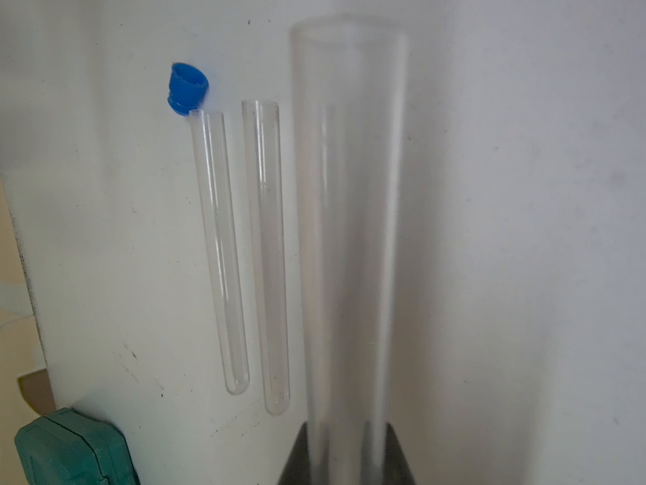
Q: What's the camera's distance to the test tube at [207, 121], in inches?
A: 6.9 inches
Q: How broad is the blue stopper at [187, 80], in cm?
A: 1.8 centimetres
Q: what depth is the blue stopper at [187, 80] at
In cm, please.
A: 16.3 centimetres
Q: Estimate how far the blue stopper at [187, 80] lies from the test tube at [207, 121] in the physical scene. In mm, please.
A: 19 millimetres
